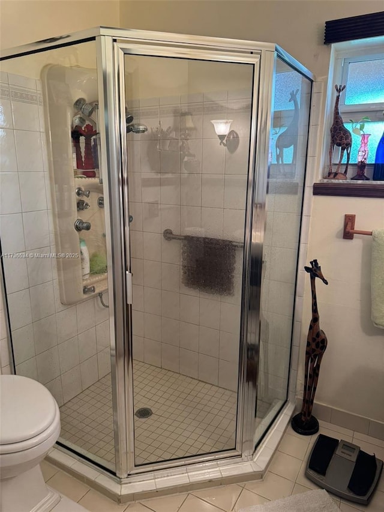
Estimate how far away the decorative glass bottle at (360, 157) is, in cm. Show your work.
Opposite edges: (362, 133), (361, 180)
Actual span: about 24.2 cm
Apparent span = sqrt((362 - 361)^2 + (180 - 133)^2) = 47 px
Focal length: about 360 px
Distance = focal length * actual span / apparent span = 360 * 24.2 / 47 = 185.4 cm
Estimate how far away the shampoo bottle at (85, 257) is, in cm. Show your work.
Opposite edges: (83, 240), (86, 278)
Actual span: about 18.5 cm
Apparent span = sqrt((86 - 83)^2 + (278 - 240)^2) = 38 px
Distance = focal length * actual span / apparent span = 360 * 18.5 / 38 = 175.3 cm
